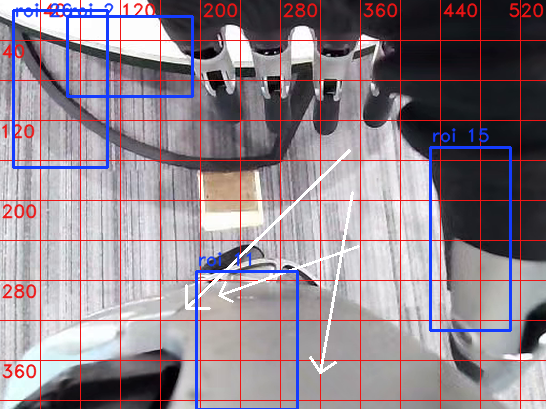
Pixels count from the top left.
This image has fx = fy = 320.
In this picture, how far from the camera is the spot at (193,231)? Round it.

The depth of the spot at (193,231) is 56 centimeters.

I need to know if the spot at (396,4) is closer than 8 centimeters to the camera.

yes

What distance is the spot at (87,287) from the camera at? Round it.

From the viewpoint of this photo, the spot at (87,287) is 54 centimeters away.

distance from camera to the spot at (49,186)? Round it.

The distance between the lens and the spot at (49,186) is 56 centimeters.

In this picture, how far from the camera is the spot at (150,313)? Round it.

In camera coordinates, the spot at (150,313) has a depth of 11 centimeters.

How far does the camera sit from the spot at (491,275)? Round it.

Along the camera's viewing axis, the spot at (491,275) is 6 centimeters out.

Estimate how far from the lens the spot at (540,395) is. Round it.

The camera is separated from the spot at (540,395) by 55 centimeters.

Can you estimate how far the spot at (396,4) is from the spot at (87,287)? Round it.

A string stretched from the spot at (87,287) to the spot at (396,4) would measure 60 centimeters.

